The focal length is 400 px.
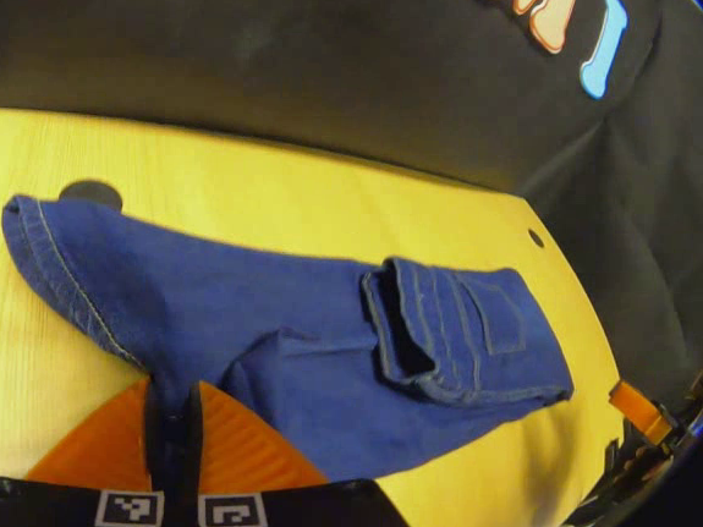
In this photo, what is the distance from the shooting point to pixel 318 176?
17.83 inches

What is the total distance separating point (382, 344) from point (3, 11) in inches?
17.65

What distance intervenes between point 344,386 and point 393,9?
386mm

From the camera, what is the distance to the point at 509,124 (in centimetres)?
57.2

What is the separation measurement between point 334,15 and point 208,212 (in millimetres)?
248

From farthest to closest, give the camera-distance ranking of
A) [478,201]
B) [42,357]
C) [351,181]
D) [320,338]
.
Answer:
[478,201] > [351,181] > [320,338] > [42,357]

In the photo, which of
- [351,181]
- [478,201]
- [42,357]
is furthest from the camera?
[478,201]

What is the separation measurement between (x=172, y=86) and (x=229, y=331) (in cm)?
27.3

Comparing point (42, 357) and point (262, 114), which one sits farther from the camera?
point (262, 114)

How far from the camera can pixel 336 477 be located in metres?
0.22

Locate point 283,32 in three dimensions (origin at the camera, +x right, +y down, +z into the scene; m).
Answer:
(-0.042, -0.241, 0.305)

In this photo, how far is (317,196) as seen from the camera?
42.7cm

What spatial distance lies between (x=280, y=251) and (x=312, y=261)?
31mm

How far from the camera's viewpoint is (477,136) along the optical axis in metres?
0.57

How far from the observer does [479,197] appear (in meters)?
0.70

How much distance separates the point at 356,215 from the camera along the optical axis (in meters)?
0.44

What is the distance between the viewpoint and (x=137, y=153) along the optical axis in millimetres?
321

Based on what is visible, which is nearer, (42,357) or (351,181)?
(42,357)

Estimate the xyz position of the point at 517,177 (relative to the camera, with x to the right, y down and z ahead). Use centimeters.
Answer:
(36.6, -18.0, 75.8)

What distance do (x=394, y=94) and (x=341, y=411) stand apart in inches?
15.03

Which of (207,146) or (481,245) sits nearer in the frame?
(207,146)

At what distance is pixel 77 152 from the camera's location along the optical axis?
28.1cm

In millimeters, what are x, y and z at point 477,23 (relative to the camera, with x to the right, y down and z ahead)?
(186, -294, 368)
